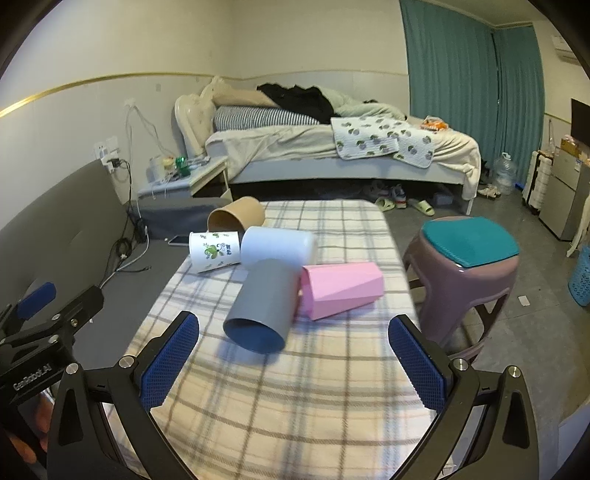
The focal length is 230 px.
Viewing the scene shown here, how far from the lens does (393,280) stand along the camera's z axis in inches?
12.54

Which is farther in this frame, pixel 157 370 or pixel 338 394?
pixel 338 394

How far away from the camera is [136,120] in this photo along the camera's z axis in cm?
91.8

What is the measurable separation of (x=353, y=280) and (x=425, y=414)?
7.01 inches

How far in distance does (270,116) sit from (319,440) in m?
1.689

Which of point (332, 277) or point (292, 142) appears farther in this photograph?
point (292, 142)

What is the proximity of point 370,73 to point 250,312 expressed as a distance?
118.13 inches

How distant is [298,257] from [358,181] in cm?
150.9

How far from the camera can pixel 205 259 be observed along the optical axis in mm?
342

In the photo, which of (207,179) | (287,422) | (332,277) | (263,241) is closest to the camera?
(287,422)

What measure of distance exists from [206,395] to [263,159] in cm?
142.4

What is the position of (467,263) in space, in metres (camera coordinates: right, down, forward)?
(0.370, 0.032, 0.383)

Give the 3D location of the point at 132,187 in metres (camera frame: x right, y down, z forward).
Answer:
(-0.897, -0.337, 0.996)

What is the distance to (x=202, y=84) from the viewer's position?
1.494 m

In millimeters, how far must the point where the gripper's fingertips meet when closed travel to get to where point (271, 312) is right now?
97

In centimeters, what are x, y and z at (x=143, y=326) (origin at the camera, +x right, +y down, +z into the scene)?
(-23.2, 12.1, 27.9)

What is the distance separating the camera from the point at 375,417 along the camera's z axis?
16.8 centimetres

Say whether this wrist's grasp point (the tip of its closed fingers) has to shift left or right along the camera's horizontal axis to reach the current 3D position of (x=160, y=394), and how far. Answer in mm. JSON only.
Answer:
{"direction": "left", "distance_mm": 51}

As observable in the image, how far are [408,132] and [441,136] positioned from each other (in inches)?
9.77

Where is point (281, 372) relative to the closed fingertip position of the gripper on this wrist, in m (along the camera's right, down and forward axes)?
(-0.015, 0.100, 0.096)

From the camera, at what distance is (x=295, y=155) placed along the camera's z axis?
1.373 m

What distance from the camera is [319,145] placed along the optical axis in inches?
52.63

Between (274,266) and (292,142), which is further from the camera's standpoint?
(292,142)

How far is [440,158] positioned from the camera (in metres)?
1.186

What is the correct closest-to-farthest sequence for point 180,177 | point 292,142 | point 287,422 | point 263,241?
point 287,422, point 263,241, point 180,177, point 292,142

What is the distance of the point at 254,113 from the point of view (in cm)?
143.6

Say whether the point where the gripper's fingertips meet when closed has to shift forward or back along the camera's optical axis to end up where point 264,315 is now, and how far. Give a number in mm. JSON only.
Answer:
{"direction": "forward", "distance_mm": 84}
